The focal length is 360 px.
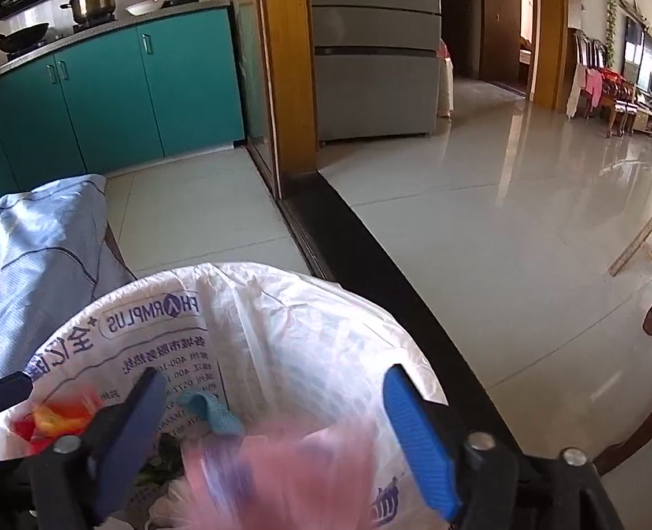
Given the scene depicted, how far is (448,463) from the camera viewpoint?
0.070m

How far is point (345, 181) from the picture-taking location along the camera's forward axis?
144.8cm

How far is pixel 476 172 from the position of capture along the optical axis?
1595 millimetres

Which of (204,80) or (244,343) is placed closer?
(244,343)

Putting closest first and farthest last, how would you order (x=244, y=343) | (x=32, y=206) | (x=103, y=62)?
(x=244, y=343) → (x=32, y=206) → (x=103, y=62)

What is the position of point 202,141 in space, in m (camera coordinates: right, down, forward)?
(-0.612, -0.635, 1.653)

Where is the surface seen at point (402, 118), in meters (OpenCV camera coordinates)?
(0.423, -0.777, 1.770)

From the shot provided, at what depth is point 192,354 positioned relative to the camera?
294mm

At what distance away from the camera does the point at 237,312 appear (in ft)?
0.924

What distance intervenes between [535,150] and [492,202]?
1013 mm

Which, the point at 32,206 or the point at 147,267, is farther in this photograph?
the point at 147,267

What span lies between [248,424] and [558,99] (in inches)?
163.13

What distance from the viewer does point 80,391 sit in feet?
0.689

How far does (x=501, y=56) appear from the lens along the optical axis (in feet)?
12.109

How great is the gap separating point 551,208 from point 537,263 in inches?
19.63

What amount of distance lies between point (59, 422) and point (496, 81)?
5.167m

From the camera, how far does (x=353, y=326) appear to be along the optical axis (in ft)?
0.810

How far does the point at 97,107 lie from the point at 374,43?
136.2 cm

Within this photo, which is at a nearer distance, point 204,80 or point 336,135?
point 204,80

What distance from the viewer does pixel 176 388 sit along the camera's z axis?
294mm

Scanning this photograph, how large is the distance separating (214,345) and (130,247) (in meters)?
1.018

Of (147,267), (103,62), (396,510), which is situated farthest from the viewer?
(103,62)

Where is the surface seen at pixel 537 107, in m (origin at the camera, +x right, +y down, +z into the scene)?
(2.302, -1.654, 3.028)
